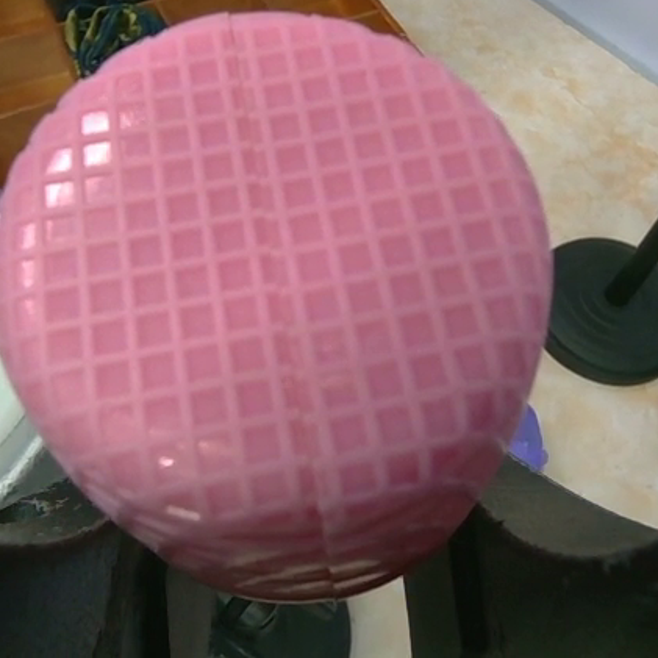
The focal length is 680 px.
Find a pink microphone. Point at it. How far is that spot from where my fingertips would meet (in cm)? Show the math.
Where the fingertips would meet: at (313, 380), depth ≈ 14.9 cm
Pink microphone: at (274, 258), depth ≈ 5.8 cm
Forward = object depth - fingertip depth = 5.8 - 14.9 = -9.1 cm
Right of the fingertips ≈ -0.1 cm
Down from the fingertips ≈ -2.3 cm
Total distance = sqrt(forward^2 + right^2 + down^2) = sqrt((-9.1)^2 + (-0.1)^2 + (-2.3)^2) = 9.4 cm
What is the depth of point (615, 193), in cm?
53.5
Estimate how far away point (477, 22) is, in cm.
63.8
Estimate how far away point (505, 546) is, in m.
0.062
